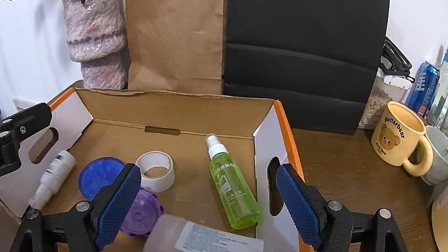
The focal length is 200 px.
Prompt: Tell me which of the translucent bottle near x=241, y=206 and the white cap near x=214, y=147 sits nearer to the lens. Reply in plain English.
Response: The nearer to the camera, of the translucent bottle near x=241, y=206 and the white cap near x=214, y=147, is the translucent bottle.

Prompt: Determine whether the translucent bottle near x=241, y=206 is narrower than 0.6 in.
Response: no

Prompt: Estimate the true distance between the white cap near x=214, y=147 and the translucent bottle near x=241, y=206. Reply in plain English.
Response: Between the white cap near x=214, y=147 and the translucent bottle near x=241, y=206, the distance is 8.7 cm.

